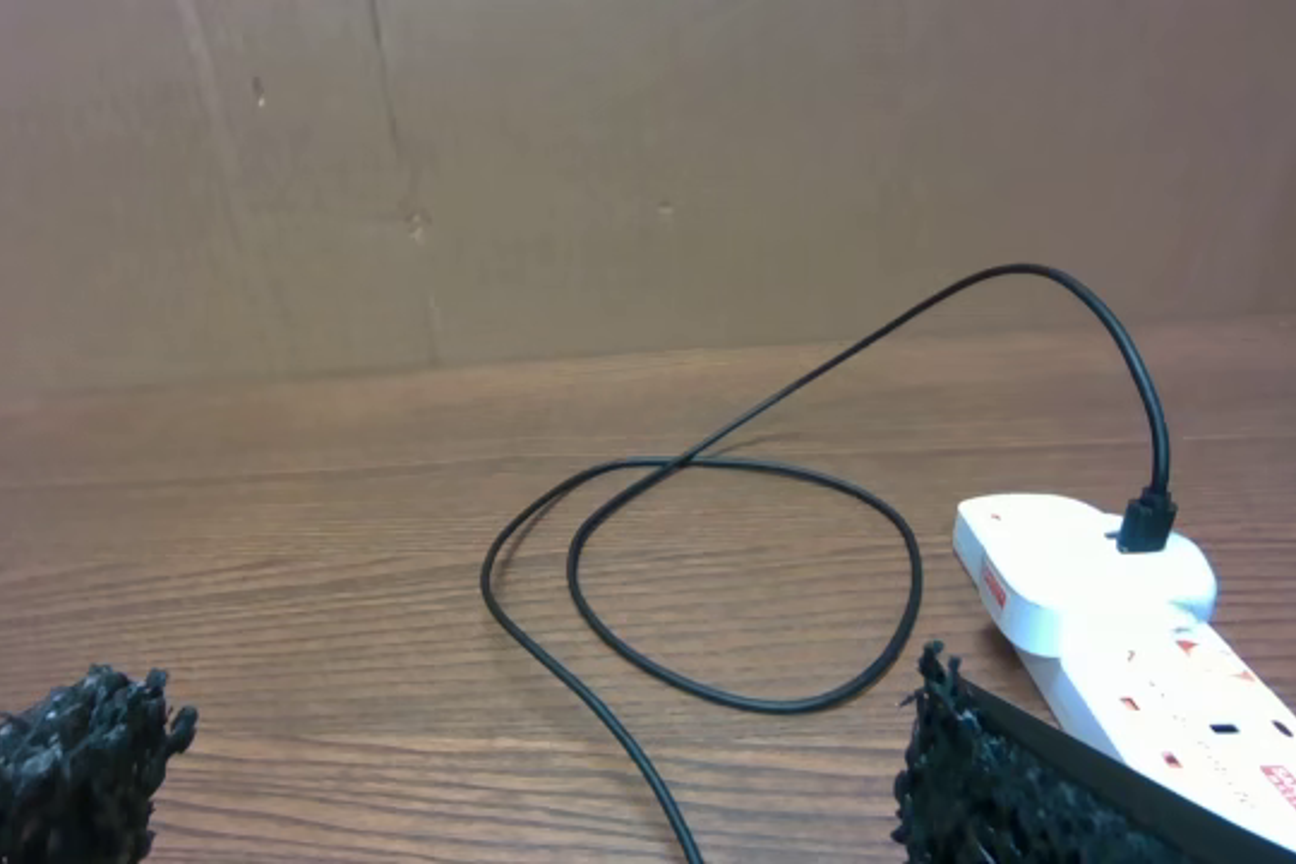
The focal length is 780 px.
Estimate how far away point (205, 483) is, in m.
0.531
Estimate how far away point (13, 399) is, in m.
0.717
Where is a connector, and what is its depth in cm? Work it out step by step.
Position in the image: (1150, 512)
Opposite edges: (1138, 551), (1157, 492)
Size in the image = sqrt((1157 - 1138)**2 + (551 - 492)**2) = 62 px
Actual size ~ 2.3 cm
Distance from the camera = focal length * actual size / size in the image = 780 * 2.3 / 62 = 28.9 cm
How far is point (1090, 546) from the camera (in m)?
0.287
